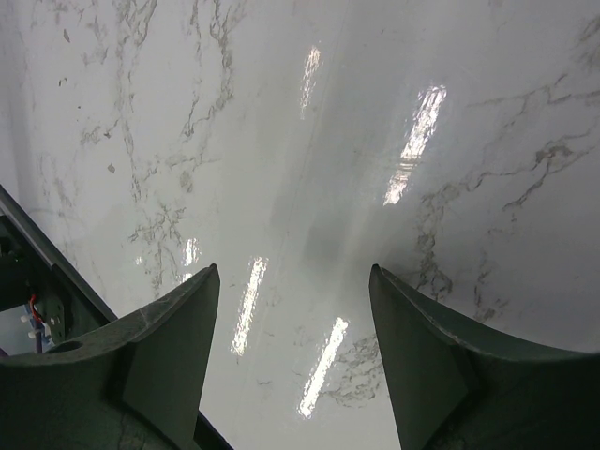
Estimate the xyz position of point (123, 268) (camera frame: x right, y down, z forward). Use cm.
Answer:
(-14.4, 3.5, 29.9)

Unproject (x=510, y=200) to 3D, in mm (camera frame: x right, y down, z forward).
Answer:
(68, -8, 116)

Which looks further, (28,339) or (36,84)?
(28,339)

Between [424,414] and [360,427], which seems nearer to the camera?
[424,414]

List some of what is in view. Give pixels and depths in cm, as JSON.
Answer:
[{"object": "marble table", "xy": [281, 112], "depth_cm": 16.4}]

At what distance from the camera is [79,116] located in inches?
11.36

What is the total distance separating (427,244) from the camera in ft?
0.447

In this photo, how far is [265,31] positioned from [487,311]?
0.475ft

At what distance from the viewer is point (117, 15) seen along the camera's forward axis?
22.6 cm

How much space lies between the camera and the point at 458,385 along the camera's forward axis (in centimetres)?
7.0

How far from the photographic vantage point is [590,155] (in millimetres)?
101

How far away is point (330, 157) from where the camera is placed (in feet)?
0.505

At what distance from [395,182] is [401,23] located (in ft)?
0.179

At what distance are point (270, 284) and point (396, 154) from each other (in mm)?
96

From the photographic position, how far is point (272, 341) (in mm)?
203

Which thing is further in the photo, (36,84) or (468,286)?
(36,84)

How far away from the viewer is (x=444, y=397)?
0.252ft
